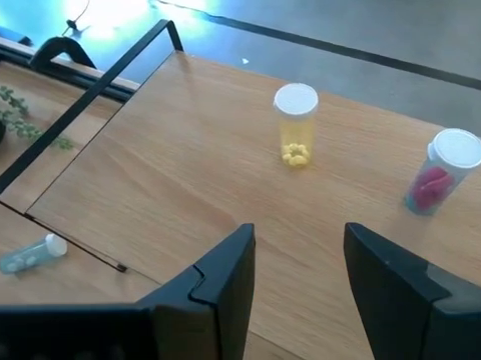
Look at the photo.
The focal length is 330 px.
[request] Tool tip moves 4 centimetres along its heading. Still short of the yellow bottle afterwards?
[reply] Yep.
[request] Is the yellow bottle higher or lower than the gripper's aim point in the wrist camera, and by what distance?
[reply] Roughly 1.6 centimetres up.
